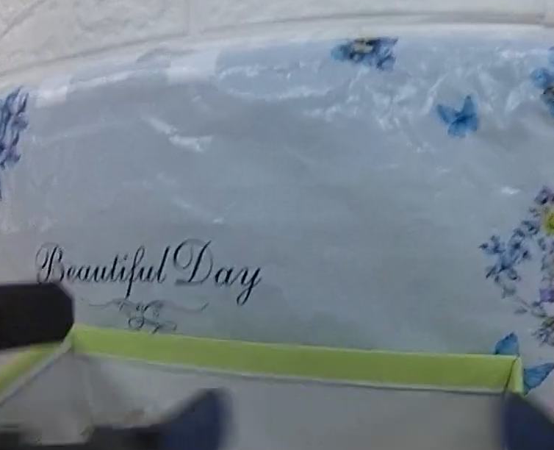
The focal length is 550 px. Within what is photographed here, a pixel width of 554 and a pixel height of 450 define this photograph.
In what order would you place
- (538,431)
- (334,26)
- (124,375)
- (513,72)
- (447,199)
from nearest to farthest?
(538,431) < (513,72) < (447,199) < (334,26) < (124,375)

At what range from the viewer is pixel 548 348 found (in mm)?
237

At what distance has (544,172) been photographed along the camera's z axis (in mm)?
225

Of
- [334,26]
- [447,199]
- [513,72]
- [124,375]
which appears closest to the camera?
[513,72]

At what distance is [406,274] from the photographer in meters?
0.257

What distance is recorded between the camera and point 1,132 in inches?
13.40

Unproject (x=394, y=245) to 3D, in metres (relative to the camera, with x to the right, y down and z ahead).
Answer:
(0.056, 0.009, 0.256)

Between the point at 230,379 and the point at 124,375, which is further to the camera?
the point at 124,375

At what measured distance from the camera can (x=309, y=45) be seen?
26.0 cm

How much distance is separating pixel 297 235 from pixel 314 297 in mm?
33

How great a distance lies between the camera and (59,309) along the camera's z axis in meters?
0.146

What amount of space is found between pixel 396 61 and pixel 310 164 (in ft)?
0.211

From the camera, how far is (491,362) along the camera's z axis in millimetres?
241

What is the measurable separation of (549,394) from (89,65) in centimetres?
33.2

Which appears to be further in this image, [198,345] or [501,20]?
[198,345]

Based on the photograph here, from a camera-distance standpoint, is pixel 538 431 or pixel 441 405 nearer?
pixel 538 431

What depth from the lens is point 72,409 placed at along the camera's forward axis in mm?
325

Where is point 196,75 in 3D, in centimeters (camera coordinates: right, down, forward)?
(-4.4, -7.8, 27.9)

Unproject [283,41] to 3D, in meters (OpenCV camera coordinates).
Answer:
(0.001, -0.094, 0.269)

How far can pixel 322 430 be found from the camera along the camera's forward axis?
281mm

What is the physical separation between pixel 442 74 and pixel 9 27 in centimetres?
31.1

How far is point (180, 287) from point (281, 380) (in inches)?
3.09

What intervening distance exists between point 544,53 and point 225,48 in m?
0.161
